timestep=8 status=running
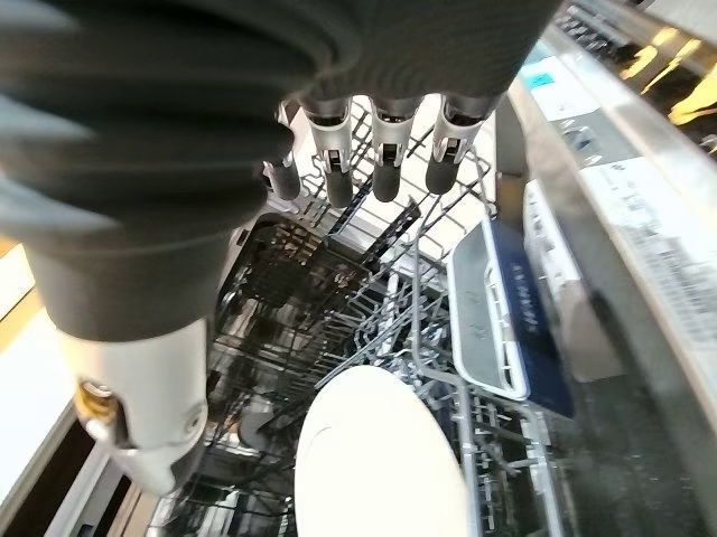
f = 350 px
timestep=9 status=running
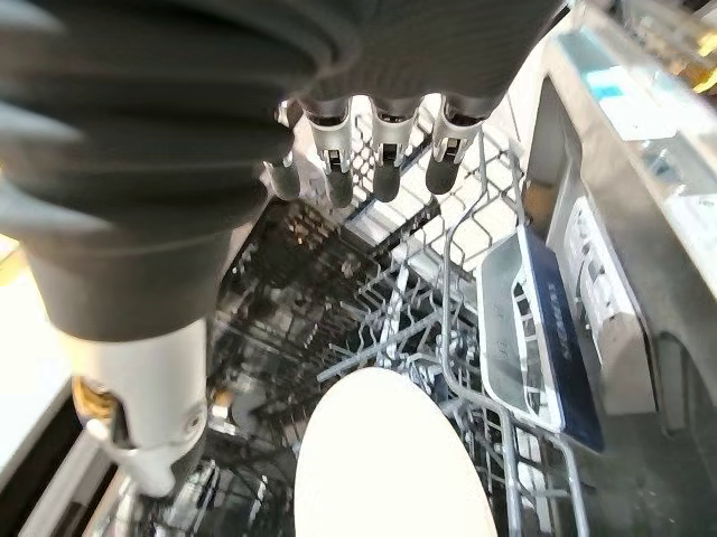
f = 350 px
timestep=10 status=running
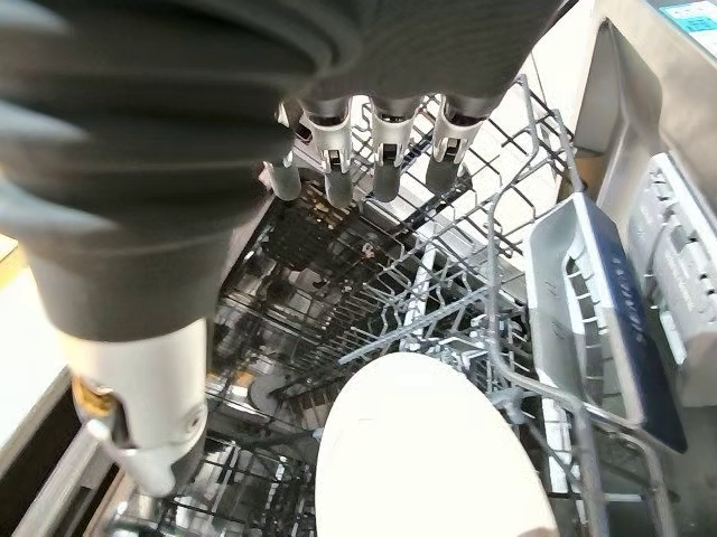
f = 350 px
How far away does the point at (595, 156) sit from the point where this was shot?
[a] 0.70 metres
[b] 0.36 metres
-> [b]
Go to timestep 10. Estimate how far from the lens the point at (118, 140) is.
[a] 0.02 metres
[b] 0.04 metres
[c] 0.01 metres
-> [b]
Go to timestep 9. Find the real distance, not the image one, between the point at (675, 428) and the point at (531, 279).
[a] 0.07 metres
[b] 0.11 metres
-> [b]
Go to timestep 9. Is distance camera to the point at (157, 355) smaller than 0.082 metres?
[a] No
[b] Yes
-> [b]
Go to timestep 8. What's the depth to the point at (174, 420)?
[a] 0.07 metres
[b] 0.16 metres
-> [a]
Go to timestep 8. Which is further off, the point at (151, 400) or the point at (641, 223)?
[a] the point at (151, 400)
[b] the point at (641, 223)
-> [b]
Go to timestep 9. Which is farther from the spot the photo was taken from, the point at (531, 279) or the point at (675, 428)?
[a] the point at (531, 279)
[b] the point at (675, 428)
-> [a]
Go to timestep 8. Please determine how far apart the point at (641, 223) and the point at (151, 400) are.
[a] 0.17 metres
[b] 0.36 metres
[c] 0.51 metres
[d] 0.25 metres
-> [a]
